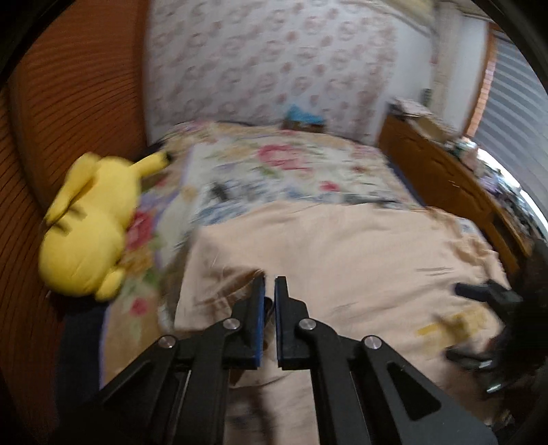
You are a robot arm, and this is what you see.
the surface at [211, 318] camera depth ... 17 centimeters.
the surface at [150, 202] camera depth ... 53 centimeters.
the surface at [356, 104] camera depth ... 169 centimeters.
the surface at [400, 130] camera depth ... 160 centimeters.
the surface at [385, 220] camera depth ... 31 centimeters.
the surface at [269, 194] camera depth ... 59 centimeters.
